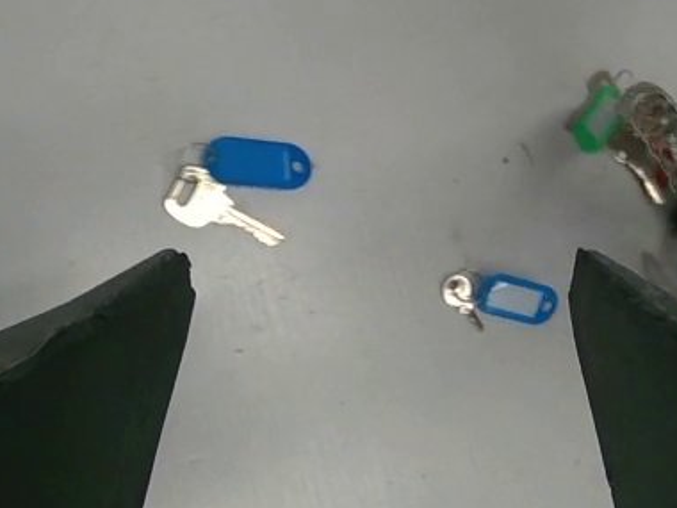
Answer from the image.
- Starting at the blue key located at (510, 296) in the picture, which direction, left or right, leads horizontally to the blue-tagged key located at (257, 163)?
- left
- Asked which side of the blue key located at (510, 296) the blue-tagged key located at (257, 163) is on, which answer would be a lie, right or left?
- right
